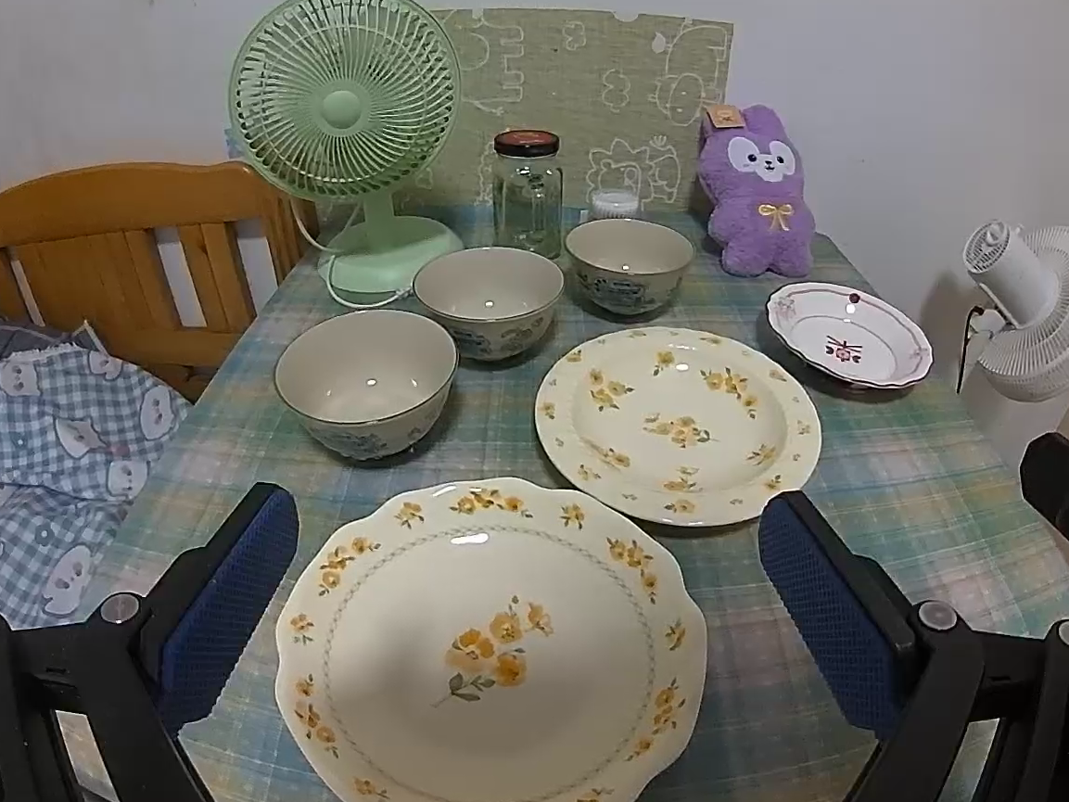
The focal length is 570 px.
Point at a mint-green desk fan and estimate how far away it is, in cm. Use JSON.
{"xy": [347, 115], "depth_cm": 44.9}
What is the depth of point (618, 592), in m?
0.28
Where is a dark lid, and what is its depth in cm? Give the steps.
Pixel: (528, 144)
Edge pixels: (493, 143), (558, 143)
Size in the image = 558 - 493 = 65 px
Physical size ~ 6.9 cm
Distance from the camera = focal length * physical size / size in the image = 570 * 6.9 / 65 = 60.5 cm
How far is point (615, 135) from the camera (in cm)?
70.0
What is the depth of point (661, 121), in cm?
68.6
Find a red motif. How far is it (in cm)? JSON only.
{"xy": [850, 337], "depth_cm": 50.5}
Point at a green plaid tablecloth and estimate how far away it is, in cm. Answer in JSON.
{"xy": [873, 495], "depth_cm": 34.6}
